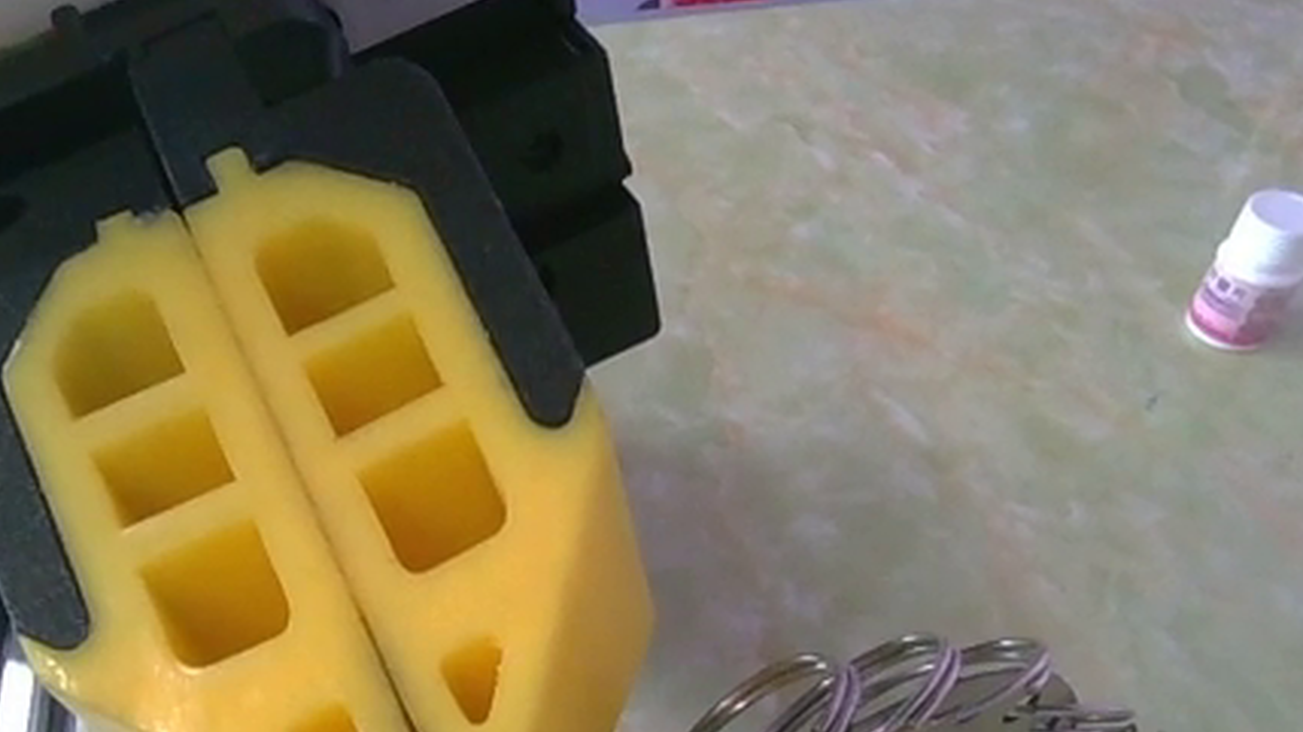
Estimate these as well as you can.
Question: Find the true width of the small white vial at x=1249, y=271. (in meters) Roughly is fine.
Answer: 0.03 m

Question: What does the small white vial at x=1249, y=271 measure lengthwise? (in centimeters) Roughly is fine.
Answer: 6 cm

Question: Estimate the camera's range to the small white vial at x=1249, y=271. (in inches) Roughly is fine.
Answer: 16 in

